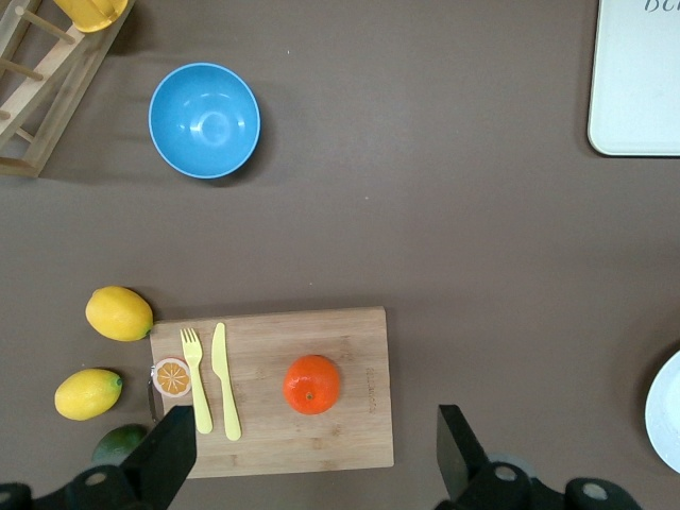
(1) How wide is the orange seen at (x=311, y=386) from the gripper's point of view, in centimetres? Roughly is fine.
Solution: 7 centimetres
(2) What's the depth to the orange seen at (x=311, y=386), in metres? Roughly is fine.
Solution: 0.52 metres
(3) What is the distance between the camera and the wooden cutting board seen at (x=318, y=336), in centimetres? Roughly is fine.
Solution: 57 centimetres
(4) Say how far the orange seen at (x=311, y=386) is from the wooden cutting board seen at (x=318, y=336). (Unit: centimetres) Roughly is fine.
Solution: 7 centimetres
